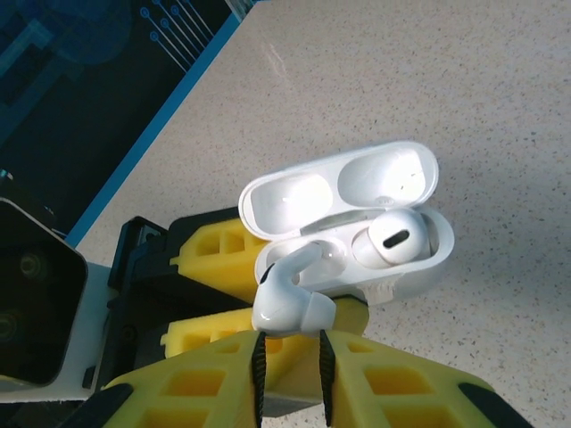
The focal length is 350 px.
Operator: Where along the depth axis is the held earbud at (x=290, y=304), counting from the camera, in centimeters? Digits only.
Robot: 9.4
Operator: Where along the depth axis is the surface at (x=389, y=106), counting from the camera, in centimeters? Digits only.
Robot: 44.5
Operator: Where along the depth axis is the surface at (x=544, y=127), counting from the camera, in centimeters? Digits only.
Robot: 34.0
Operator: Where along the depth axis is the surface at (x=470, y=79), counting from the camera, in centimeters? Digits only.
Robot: 40.6
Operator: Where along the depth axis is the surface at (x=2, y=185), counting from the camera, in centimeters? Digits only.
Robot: 10.2
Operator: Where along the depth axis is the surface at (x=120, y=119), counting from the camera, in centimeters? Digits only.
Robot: 70.5
